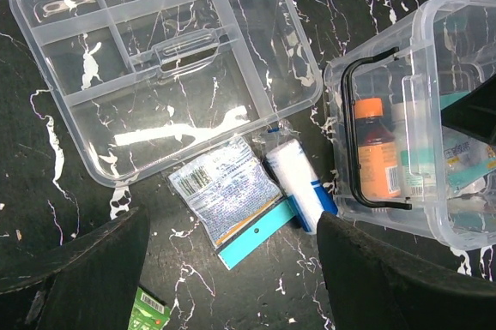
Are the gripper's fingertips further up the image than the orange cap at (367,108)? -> No.
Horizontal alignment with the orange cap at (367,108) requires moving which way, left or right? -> I'd say right.
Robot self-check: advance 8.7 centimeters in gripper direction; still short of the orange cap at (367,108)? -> yes
